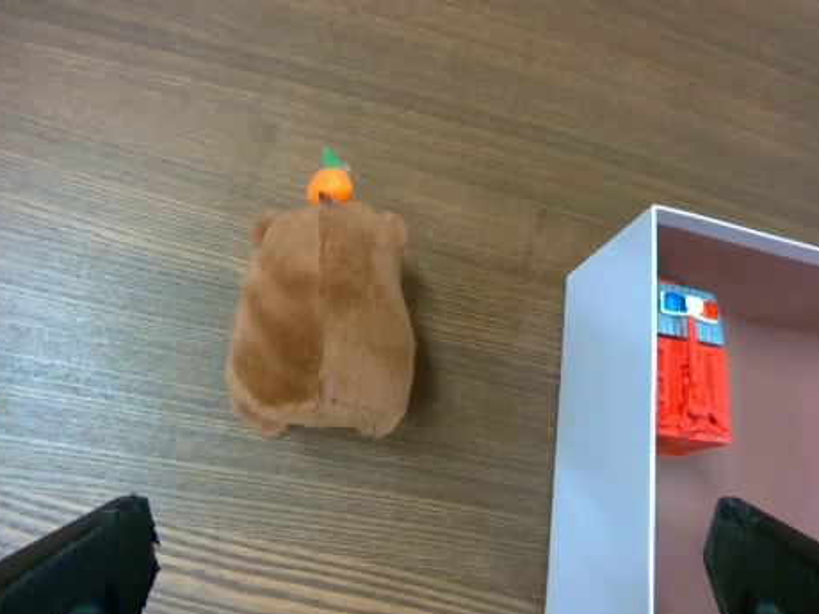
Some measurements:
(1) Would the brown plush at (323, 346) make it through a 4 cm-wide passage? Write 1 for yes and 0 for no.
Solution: 0
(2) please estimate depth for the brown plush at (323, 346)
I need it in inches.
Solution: 8.6
